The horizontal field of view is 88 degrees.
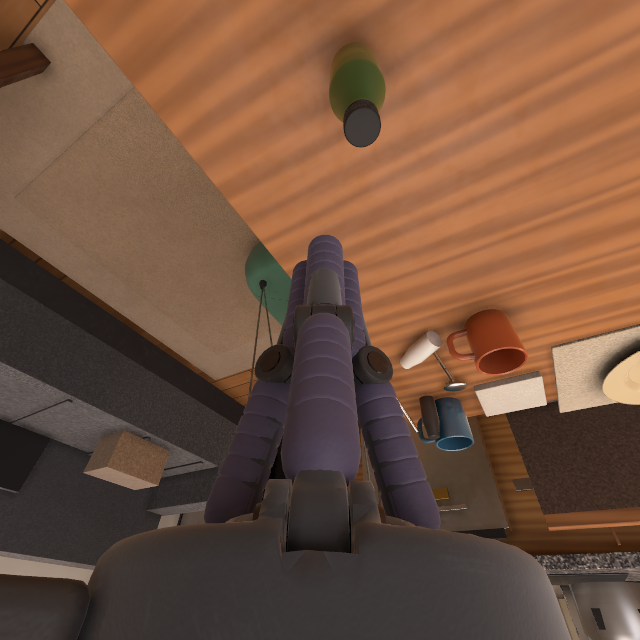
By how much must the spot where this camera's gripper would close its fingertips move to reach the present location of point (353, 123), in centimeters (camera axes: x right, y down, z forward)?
(1.9, -10.8, 7.6)

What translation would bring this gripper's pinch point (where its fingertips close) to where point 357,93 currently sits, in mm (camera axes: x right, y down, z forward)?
(24, -141, 96)

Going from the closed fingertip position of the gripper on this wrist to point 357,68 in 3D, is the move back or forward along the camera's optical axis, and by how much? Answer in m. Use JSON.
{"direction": "forward", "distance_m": 0.111}

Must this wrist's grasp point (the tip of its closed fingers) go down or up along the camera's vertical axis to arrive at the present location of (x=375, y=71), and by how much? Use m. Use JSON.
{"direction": "up", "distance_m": 0.171}

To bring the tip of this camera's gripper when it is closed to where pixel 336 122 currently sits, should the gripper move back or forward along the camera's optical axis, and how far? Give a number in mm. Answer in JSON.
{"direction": "forward", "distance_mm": 228}

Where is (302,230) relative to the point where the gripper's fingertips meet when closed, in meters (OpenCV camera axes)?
(-0.026, -0.108, 0.327)

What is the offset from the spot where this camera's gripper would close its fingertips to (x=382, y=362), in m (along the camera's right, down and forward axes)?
(0.018, 0.030, -0.026)

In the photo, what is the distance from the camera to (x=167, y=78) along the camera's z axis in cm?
33.6

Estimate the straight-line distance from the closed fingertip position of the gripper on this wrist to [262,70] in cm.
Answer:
31.0

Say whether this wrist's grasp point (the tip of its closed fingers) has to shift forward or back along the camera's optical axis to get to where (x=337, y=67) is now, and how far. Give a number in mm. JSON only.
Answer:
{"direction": "forward", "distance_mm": 129}

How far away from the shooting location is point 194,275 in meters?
1.462

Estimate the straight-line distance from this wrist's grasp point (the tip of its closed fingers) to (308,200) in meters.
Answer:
0.326

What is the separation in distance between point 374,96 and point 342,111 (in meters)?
0.024

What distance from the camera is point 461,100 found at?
340 mm

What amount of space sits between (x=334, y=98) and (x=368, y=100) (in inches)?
2.16

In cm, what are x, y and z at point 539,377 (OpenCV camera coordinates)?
(44.5, 11.7, 66.8)

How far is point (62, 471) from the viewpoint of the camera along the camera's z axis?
1686mm

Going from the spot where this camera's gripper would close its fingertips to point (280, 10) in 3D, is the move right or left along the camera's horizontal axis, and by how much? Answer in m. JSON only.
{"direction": "left", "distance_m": 0.037}

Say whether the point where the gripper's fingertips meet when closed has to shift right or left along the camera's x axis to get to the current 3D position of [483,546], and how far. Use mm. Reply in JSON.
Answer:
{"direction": "right", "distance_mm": 19}

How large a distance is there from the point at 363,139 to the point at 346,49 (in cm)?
14.1
